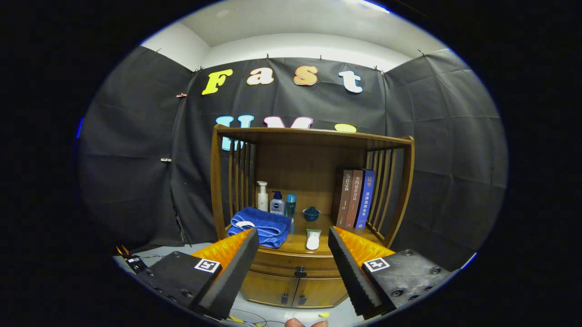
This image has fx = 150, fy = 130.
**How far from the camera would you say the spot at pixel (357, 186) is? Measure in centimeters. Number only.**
50.4

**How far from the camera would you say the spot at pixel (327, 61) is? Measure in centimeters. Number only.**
102.4

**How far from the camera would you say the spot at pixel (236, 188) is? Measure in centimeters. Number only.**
51.1

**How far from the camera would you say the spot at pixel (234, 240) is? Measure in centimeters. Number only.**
11.0

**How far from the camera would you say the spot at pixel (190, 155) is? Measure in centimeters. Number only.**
101.6

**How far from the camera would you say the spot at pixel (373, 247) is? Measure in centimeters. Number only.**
8.8

